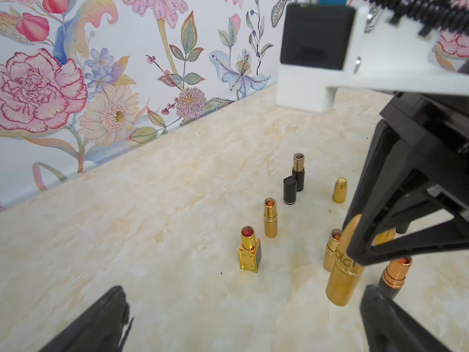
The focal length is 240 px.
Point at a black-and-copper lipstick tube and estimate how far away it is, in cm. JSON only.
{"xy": [299, 158], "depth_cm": 38.8}
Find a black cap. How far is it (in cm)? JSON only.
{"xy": [289, 182], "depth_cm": 37.3}
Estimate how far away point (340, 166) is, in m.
0.447
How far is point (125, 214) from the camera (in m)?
0.406
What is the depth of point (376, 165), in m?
0.149
